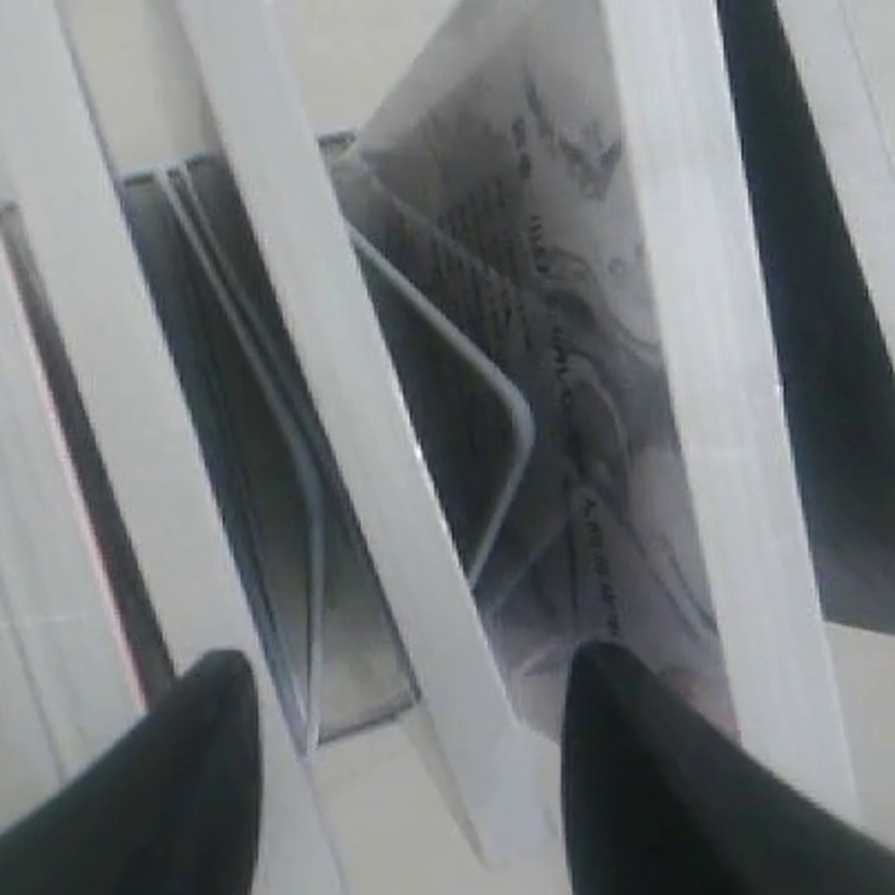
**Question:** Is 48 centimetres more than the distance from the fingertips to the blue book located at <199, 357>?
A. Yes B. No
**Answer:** A

